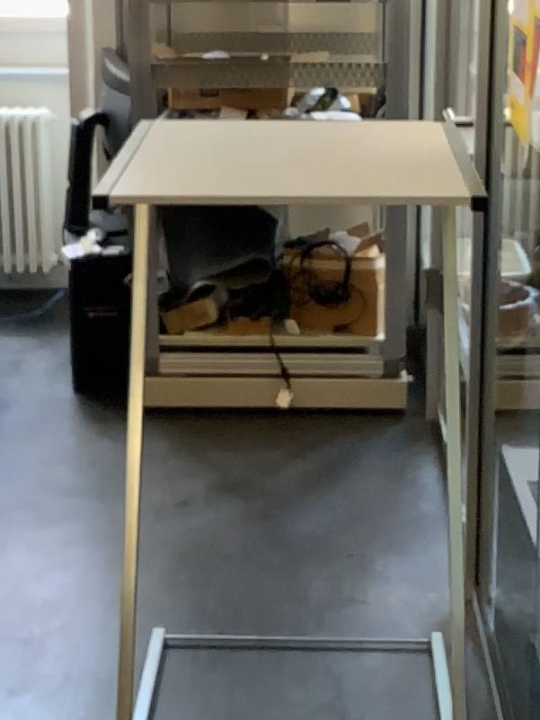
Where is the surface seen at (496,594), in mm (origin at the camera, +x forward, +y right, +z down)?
(3151, 479, 492)

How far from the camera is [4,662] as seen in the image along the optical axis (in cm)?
300

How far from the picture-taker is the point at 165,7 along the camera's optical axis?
13.4 feet

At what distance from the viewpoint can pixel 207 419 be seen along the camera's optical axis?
167 inches

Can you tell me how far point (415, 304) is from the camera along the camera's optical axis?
4185mm

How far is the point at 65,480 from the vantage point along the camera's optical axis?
3828 millimetres

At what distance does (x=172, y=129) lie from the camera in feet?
8.11

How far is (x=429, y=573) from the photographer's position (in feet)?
10.9

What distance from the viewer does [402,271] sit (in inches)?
164

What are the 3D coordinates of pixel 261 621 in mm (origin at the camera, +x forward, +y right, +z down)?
(3153, -20, 547)

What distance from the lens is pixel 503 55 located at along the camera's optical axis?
2.60 m
